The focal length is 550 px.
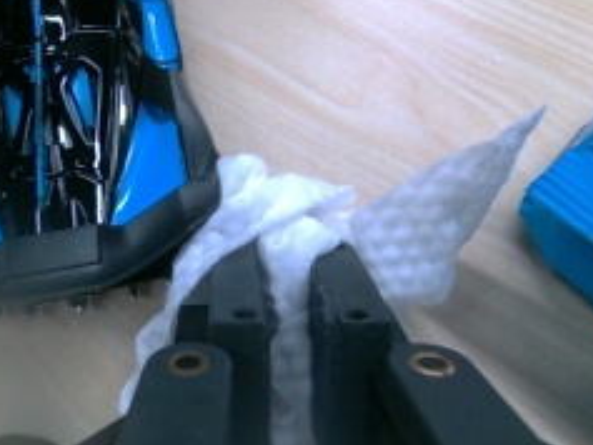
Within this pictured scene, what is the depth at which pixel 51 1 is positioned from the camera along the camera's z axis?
0.120 m

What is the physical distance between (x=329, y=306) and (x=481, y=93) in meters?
0.115

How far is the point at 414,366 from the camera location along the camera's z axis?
6.5 cm

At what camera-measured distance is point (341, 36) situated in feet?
0.578

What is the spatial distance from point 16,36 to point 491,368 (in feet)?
0.409

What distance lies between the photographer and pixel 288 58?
0.169m

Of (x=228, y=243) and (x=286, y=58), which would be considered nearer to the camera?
(x=228, y=243)

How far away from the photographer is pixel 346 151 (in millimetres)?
149

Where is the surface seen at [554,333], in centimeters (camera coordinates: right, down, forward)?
(5.5, 2.4, 12.3)

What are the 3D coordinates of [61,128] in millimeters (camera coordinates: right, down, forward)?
(-47, -19, 105)

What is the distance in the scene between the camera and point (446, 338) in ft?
0.395

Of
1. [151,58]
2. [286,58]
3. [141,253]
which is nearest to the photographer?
[141,253]

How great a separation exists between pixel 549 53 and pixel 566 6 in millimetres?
27

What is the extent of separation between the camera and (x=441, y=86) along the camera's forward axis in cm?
16.6

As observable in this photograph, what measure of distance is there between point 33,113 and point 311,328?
2.85 inches

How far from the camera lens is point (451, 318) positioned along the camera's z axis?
12.3 cm

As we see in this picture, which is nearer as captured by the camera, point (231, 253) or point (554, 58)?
point (231, 253)

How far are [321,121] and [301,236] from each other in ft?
0.242

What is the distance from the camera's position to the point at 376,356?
7.0cm

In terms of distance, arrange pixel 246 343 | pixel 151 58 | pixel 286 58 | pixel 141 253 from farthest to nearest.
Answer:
pixel 286 58
pixel 151 58
pixel 141 253
pixel 246 343

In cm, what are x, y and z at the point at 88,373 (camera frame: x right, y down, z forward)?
(-4.3, 3.2, 10.8)

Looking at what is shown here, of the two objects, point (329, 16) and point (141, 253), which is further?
point (329, 16)

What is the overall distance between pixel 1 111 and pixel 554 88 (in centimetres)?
14.9
